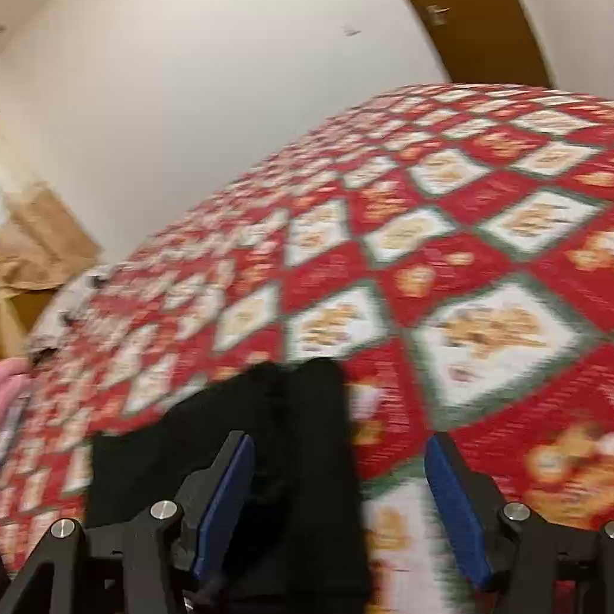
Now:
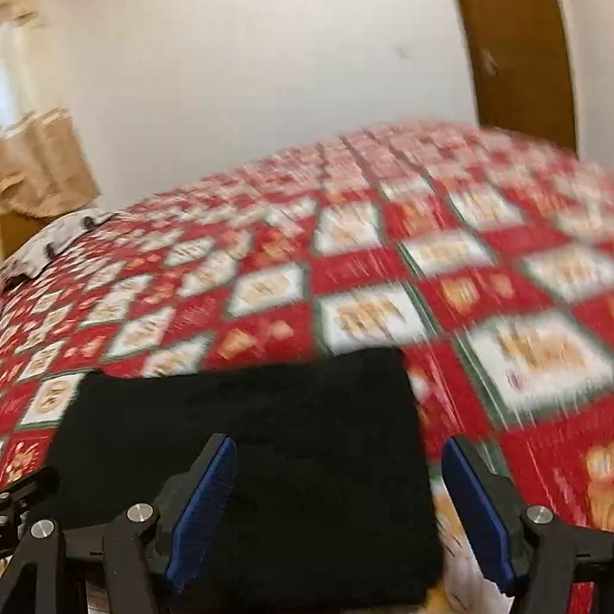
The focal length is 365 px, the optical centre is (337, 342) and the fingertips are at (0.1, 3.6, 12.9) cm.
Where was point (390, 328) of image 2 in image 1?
[348, 333]
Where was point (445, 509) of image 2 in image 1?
[388, 523]
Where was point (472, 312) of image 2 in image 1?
[427, 297]
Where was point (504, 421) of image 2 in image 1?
[447, 421]
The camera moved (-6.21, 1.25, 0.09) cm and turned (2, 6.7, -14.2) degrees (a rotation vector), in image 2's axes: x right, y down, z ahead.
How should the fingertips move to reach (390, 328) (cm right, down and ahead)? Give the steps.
In image 1: (348, 333)
Lens distortion: small
With the camera's turn undone = (348, 333) rotated by (-2, -6.7, 14.2) degrees = (306, 343)
Disparity in x = 306 - 390 = -84 px
Pixels from centre = 306 - 337 = -31 px
Depth = (focal length · move right - pixels from centre · move ahead) / disparity = (365 · (-6.21) - (-31) · 0.09) / (-84) = (-2266.65 - (-2.79)) / (-84) = -2263.86 / (-84) = 27.0 cm
Right of the camera = (x - centre x) · depth / focal length = (390 - 337) · 27.0 / 365 = 3.9 cm
Down from the camera = (y - centre y) · depth / focal length = (328 - 342) · 27.0 / 365 = -1.0 cm
From the fingertips = (right, down, depth) - fingertips = (3.9, -1.0, 27.0) - (0.1, 3.6, 12.9) = (3.8, -4.6, 14.1) cm
Between the fingers? no
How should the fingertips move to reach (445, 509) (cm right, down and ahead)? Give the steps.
In image 1: (388, 523)
Lens distortion: too large to triangulate
Depth by eye ≈ 14.0 cm
Right of the camera ≈ 4.6 cm
Down from the camera ≈ 7.2 cm
From the fingertips = (right, down, depth) - fingertips = (4.6, 7.2, 14.0) - (0.1, 3.6, 12.9) = (4.5, 3.6, 1.1) cm
Between the fingers? no
